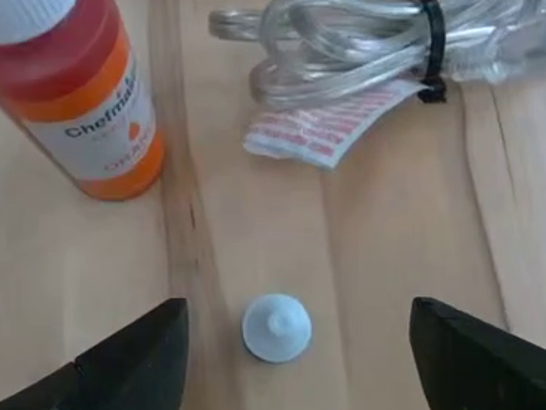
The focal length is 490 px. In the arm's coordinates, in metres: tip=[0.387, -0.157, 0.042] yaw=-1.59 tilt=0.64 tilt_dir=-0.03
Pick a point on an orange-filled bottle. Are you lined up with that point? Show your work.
Orange-filled bottle: at (30, 29)
Going straight down, the gripper lands at: (296, 342)
Offset right in the picture ≈ -0.052 m
Offset up in the picture ≈ 0.047 m
Picture right, in the arm's axes = (cos(yaw), sin(yaw)) = (cos(-1.59), sin(-1.59)) = (-0.019, -1.000)
Picture up, in the arm's axes = (-sin(yaw), cos(yaw)) = (1.000, -0.019)
Move = offset right × picture right + offset up × picture up = -0.052 × (-0.019, -1.000) + 0.047 × (1.000, -0.019) = (0.048, 0.051) m
New position = tip + move = (0.387, -0.157) + (0.048, 0.051) = (0.435, -0.106) m
Length of the move = √(0.048² + 0.051²) = 0.070 m
Lined up (within 0.02 m)? 0.070 ≥ 0.02, so no
